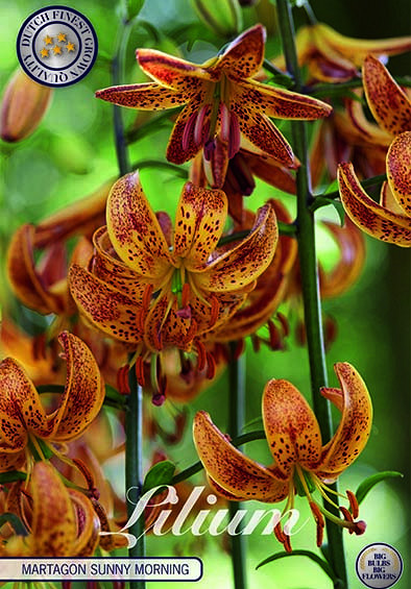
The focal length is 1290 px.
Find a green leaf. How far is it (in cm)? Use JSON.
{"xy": [301, 554], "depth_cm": 36.5}
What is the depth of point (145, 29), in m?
0.418
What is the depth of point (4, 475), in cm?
36.6
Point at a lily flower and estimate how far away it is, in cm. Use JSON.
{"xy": [217, 101], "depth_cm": 37.0}
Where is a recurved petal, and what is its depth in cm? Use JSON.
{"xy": [348, 422], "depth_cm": 35.6}
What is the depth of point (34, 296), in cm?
40.1
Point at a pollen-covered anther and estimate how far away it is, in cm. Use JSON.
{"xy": [318, 522], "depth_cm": 36.4}
